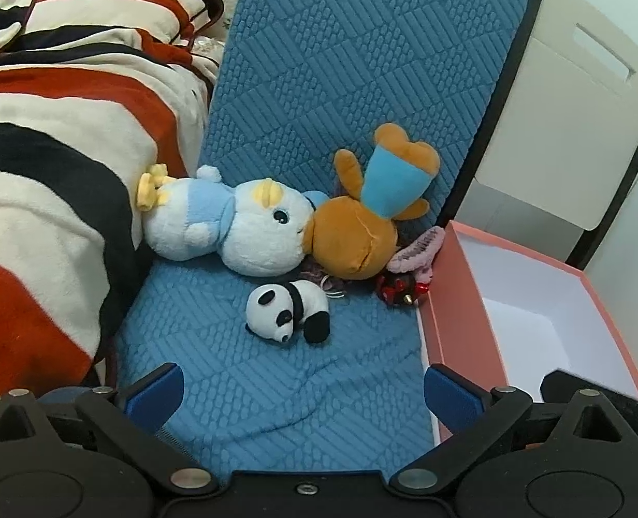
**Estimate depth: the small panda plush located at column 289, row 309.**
16.5 inches

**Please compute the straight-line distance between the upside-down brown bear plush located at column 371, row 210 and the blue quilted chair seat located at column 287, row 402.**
9.7 inches

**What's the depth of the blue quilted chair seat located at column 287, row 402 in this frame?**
14.9 inches

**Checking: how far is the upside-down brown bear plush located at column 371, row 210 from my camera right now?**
18.7 inches

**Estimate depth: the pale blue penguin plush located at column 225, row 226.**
18.3 inches

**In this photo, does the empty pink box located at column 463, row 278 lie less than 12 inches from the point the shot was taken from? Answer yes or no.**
no

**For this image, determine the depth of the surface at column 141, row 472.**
2.4 inches

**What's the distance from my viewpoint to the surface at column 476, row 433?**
2.9 inches

